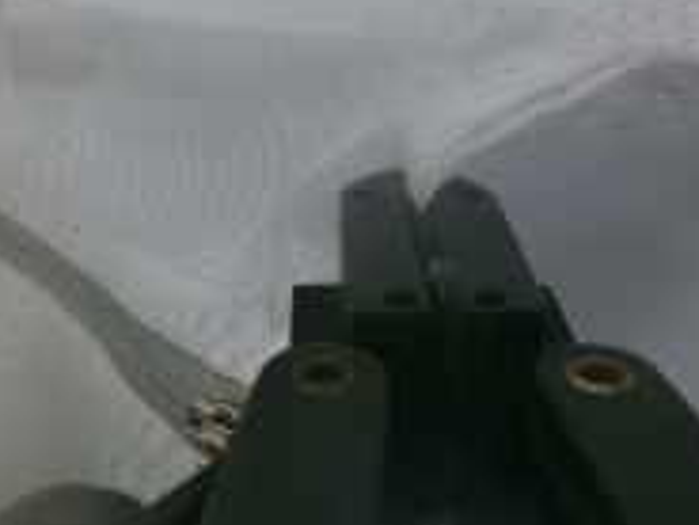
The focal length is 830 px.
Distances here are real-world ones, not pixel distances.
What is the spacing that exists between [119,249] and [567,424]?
0.155 m

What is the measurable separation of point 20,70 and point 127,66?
0.136 ft

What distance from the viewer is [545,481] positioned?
7.4cm

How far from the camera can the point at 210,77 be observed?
0.215 m

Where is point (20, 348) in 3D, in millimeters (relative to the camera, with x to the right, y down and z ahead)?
(-77, 20, 195)

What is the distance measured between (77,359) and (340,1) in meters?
0.124

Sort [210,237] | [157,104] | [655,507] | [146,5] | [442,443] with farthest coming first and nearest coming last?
1. [146,5]
2. [157,104]
3. [210,237]
4. [442,443]
5. [655,507]

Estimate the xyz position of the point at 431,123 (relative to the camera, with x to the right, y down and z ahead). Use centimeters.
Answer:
(1.2, -2.1, 12.4)

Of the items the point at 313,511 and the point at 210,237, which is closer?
the point at 313,511

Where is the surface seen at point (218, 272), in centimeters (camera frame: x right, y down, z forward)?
(-3.0, 0.2, 18.7)

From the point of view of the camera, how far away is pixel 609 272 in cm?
17.6

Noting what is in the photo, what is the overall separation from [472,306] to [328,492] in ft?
0.092

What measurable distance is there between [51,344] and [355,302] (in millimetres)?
133

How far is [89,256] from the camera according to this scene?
20.1 centimetres

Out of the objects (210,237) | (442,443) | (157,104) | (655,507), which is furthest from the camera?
(157,104)

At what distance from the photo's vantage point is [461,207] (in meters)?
0.101

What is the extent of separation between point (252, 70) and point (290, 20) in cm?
3.7

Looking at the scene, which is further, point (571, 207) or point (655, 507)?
point (571, 207)

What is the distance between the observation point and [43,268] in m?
0.204

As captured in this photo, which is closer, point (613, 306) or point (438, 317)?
point (438, 317)

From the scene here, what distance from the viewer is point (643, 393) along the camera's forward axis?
0.225 feet

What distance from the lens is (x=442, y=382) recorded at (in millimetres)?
82

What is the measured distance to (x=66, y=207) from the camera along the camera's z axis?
213 mm
